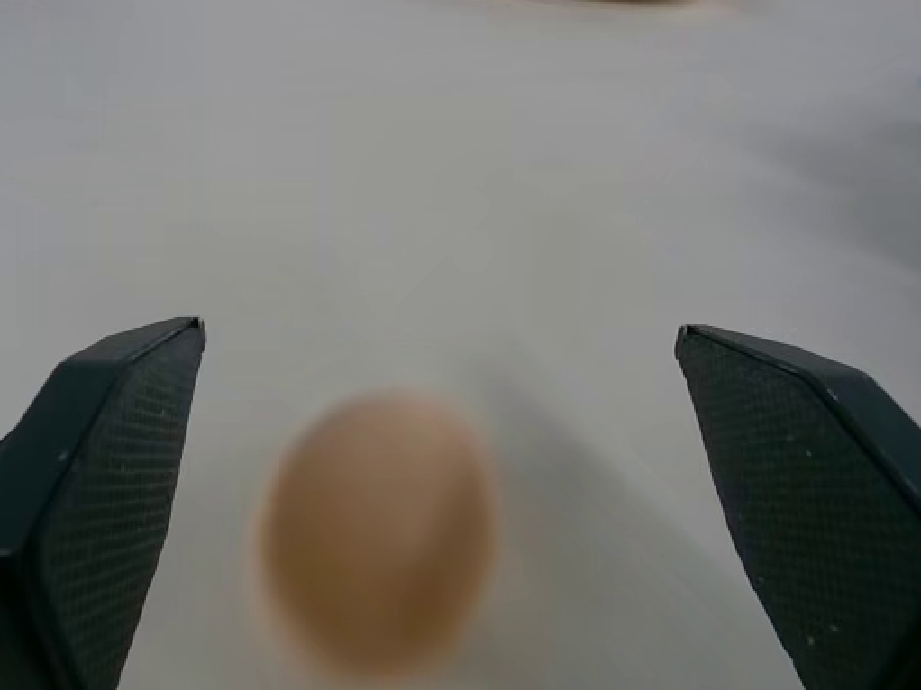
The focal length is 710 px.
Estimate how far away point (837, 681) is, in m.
0.066
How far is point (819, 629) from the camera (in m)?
0.069
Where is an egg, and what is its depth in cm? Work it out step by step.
Location: (377, 523)
Opposite edges: (256, 535), (494, 535)
Size in the image = 494 - 256 = 238 px
Real size: about 3.9 cm
Distance from the camera = focal length * real size / size in the image = 710 * 3.9 / 238 = 11.6 cm
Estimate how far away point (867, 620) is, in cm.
6.3
